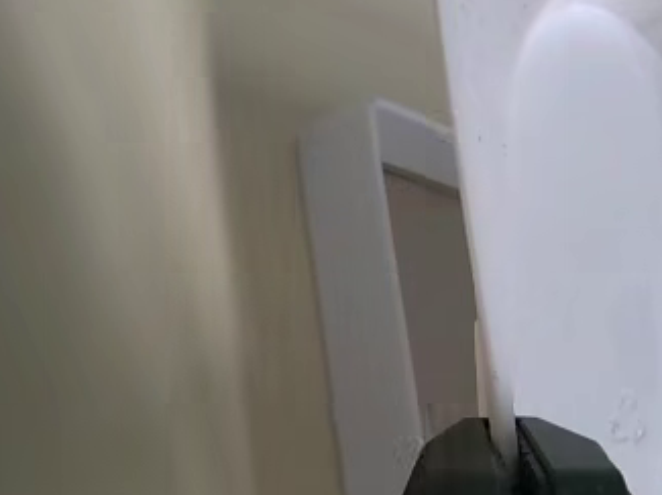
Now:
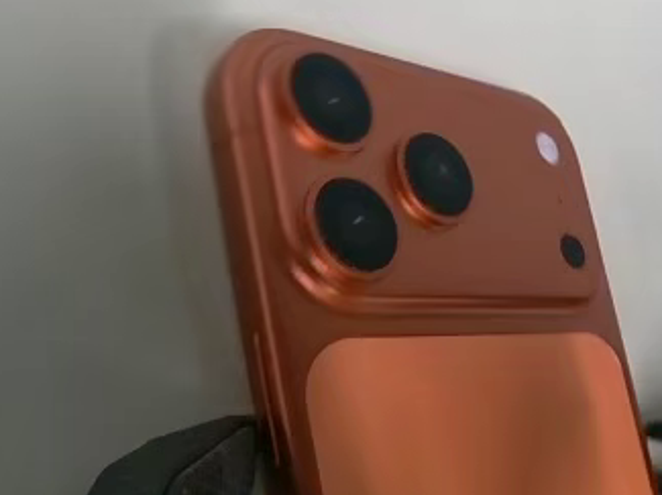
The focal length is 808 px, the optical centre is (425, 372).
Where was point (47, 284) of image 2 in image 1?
out of view
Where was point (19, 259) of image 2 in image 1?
out of view
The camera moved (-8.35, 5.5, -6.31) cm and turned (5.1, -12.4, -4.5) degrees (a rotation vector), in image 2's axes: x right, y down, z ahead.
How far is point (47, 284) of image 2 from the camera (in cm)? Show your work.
In image 1: out of view, so can't triangulate
Estimated depth: about 9.0 cm
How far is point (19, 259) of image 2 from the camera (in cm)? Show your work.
In image 1: out of view, so can't triangulate
Estimated depth: about 8.8 cm
